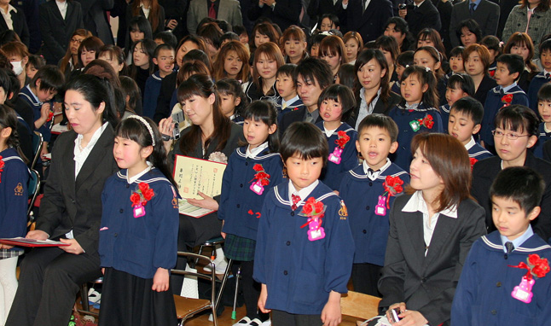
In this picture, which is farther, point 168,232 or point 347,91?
point 347,91

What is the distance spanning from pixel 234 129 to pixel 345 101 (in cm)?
70

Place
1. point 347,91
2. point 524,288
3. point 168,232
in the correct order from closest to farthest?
point 524,288 → point 168,232 → point 347,91

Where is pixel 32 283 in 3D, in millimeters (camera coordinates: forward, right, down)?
(3979, -1177, 585)

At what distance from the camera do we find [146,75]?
709 centimetres

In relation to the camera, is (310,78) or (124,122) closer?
(124,122)

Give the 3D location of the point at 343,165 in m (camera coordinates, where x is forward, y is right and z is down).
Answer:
(4.51, 0.37, 0.01)

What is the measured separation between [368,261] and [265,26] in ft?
12.1

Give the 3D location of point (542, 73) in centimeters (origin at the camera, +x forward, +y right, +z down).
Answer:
(688, 220, -73)

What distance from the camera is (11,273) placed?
4332 millimetres

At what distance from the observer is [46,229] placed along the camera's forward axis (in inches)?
166

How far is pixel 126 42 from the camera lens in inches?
344

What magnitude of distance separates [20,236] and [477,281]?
2405 mm

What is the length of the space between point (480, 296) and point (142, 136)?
1662 millimetres

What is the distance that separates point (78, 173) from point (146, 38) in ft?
10.8

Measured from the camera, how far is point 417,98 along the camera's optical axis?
518cm

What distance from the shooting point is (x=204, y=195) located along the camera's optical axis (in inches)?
178

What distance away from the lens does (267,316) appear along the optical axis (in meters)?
4.70

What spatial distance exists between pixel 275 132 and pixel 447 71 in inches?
132

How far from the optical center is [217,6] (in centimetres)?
880

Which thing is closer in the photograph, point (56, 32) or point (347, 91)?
point (347, 91)

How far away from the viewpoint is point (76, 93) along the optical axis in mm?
4082

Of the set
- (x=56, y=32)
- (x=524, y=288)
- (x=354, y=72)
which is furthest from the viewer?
(x=56, y=32)
